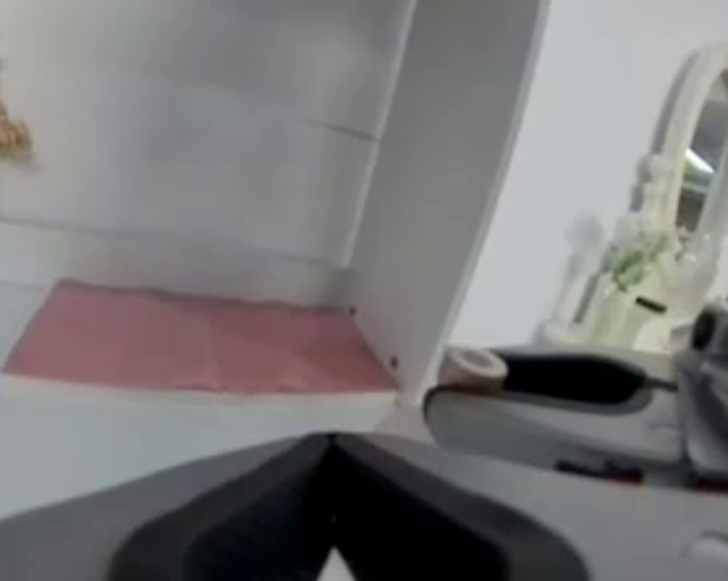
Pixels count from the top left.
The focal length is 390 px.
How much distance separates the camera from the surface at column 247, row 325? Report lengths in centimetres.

It's 45.1 centimetres away.

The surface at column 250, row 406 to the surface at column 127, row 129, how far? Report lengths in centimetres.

34.1 centimetres or so.

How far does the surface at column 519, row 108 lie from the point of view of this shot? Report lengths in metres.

Looks like 0.317 metres.

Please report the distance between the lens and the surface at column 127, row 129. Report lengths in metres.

Somewhere near 0.381 metres.

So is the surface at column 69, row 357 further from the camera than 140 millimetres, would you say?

yes

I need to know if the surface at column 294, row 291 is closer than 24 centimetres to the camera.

no

